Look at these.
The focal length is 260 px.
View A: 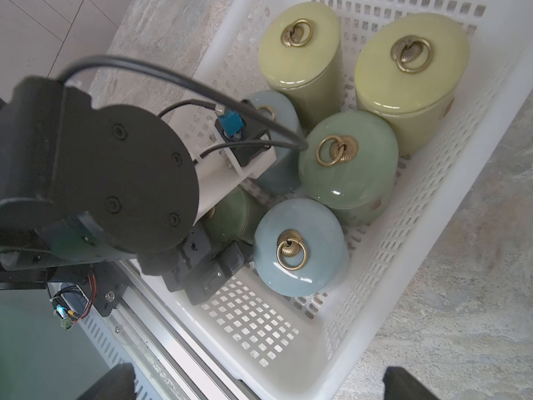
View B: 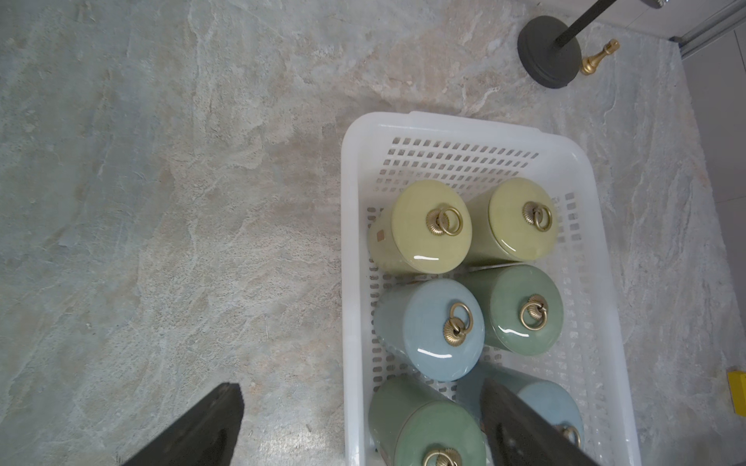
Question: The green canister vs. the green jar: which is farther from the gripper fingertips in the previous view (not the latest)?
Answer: The green canister.

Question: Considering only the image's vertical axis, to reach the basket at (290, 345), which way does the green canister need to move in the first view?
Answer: Down.

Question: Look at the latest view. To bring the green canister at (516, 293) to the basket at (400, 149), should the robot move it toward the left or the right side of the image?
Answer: Left.

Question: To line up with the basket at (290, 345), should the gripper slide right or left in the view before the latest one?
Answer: Right.

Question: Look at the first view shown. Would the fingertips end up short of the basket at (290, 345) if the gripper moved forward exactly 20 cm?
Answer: No.

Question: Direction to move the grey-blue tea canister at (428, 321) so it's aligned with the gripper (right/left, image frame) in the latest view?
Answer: Left.

